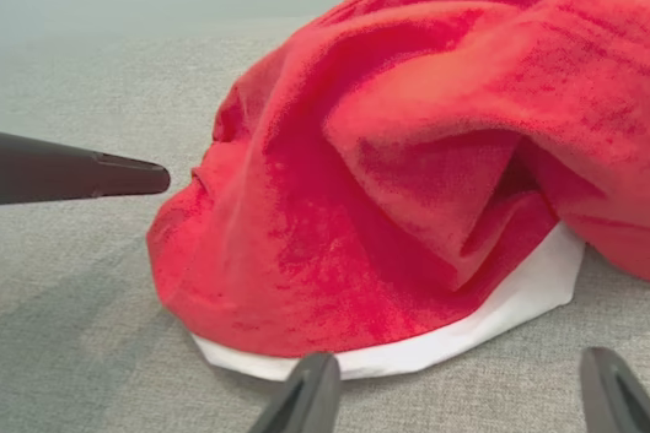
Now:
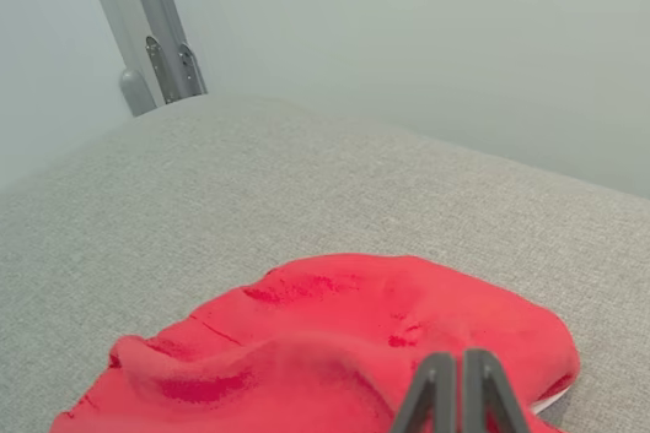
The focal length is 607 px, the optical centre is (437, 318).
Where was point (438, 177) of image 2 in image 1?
[233, 31]
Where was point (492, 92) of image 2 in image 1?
[288, 2]
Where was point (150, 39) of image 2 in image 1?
out of view
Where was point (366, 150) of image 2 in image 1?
[155, 36]
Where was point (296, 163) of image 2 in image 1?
[79, 61]
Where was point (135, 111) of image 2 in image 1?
out of view
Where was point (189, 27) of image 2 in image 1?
out of view
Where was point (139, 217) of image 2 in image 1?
out of view
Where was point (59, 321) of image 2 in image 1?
out of view
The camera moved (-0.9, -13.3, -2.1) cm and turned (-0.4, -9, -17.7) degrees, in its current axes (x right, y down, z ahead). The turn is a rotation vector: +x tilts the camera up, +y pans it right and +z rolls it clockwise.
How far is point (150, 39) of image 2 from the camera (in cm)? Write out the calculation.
Match in image 1: out of view, so can't triangulate
Estimated depth ≈ 98.8 cm
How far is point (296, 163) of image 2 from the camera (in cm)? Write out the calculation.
Match in image 1: (79, 61)
Lens distortion: too large to triangulate
Estimated depth ≈ 50.5 cm
